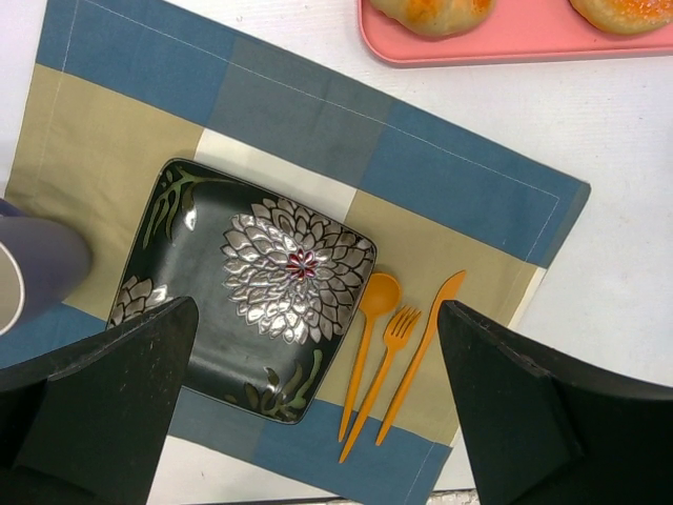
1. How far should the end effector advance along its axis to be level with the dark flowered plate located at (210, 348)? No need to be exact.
9 centimeters.
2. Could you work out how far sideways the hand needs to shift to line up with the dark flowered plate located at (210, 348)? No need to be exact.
Left by 11 centimeters.
